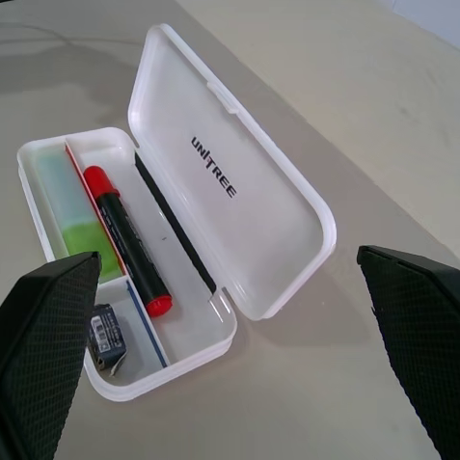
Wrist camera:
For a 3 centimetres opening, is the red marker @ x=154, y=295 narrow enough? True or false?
true
